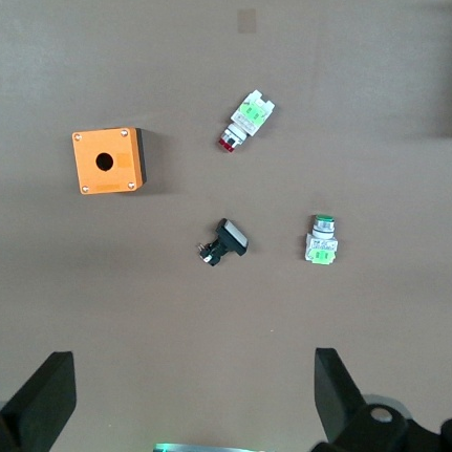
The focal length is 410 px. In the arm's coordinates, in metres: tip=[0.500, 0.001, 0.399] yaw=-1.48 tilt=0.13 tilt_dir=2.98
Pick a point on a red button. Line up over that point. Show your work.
Red button: pixel (245, 122)
Where the gripper would land: (225, 187)
Gap right in the picture ≈ 0.028 m
Gap up in the picture ≈ 0.088 m
Picture right, in the arm's axes = (cos(yaw), sin(yaw)) = (cos(-1.48), sin(-1.48)) = (0.091, -0.996)
Picture up, in the arm's axes = (-sin(yaw), cos(yaw)) = (0.996, 0.091)
Move = gap right · picture right + gap up · picture up = 0.028 · (0.091, -0.996) + 0.088 · (0.996, 0.091) = (0.090, -0.020) m
Target = tip + move = (0.500, 0.001) + (0.090, -0.020) = (0.590, -0.019) m
Distance to move = √(0.090² + (-0.020)²) = 0.092 m
Lined up already (within 0.02 m)? 0.092 ≥ 0.02, so no
